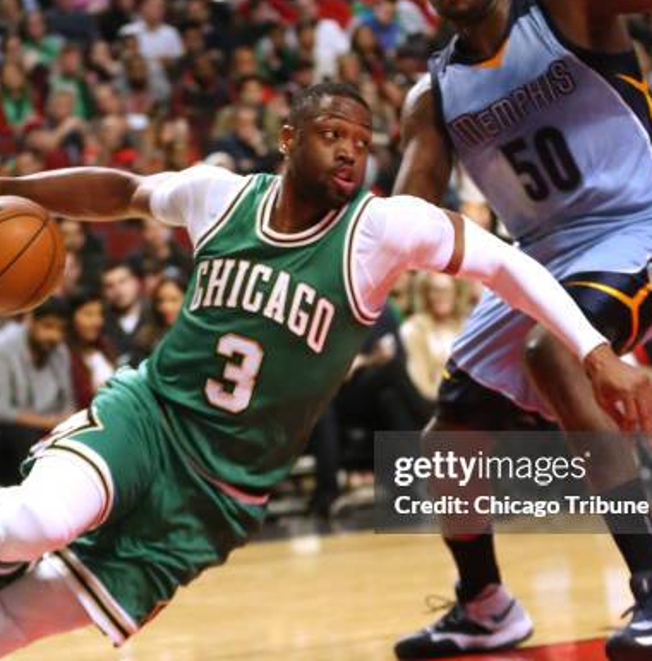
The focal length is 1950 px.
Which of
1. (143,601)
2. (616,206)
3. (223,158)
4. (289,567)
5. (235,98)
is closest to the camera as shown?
(143,601)

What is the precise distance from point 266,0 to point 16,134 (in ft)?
11.5

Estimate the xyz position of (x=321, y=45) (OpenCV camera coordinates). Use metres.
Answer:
(-0.03, -2.17, 14.86)

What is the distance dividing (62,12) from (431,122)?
9522 mm

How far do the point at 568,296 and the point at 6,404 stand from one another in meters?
4.71

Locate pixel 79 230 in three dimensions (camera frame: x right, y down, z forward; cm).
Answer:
(-135, -54, 1065)

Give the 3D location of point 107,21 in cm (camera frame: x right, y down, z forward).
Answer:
(-164, -231, 1459)

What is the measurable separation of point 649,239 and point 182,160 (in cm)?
657

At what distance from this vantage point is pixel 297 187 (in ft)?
14.8

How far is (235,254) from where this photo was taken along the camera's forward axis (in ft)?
14.9

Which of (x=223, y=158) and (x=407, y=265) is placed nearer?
(x=407, y=265)

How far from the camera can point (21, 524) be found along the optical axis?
418cm

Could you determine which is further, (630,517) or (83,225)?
(83,225)

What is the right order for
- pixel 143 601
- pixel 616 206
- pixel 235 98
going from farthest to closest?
1. pixel 235 98
2. pixel 616 206
3. pixel 143 601

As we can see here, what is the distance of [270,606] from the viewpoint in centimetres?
701

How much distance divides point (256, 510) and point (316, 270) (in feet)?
1.94

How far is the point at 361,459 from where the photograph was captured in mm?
10147

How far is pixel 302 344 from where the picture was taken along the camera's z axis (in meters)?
4.48

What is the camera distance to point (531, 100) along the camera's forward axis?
5.33 m

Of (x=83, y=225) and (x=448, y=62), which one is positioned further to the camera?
(x=83, y=225)

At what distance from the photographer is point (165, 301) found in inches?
364

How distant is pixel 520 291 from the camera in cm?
452

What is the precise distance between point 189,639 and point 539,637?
1.13 metres
